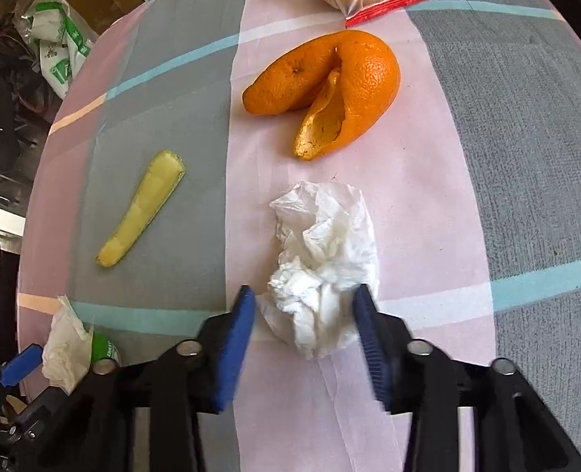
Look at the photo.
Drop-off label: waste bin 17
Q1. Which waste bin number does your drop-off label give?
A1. The label gives waste bin 17.

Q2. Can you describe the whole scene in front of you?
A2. I'm looking down at a surface covered with a checked cloth in grey, pale pink and light blue. A crumpled white piece, a curved orange piece and a yellow-green stick-shaped piece lie on it, with part of a red wrapper at the top edge. My dark gripper fingers are at the bottom, and something green with a white crumpled piece against it is at the lower left.

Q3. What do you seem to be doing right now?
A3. I seem to be reaching down to pick up something white and crumpled from between my gripper fingers.

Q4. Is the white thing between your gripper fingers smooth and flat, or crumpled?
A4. It is crumpled.

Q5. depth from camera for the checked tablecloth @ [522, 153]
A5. 12 centimeters

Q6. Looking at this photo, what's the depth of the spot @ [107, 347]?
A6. 16 centimeters

